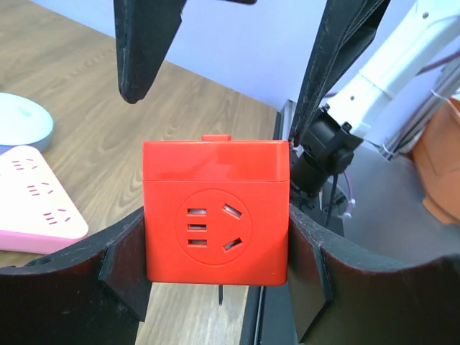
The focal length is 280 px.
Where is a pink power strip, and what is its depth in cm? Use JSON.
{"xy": [36, 198], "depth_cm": 29.1}
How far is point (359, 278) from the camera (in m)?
0.059
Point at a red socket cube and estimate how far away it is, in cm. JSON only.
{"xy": [215, 208], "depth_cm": 11.2}
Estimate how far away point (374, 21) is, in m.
0.136
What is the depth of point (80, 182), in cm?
36.3
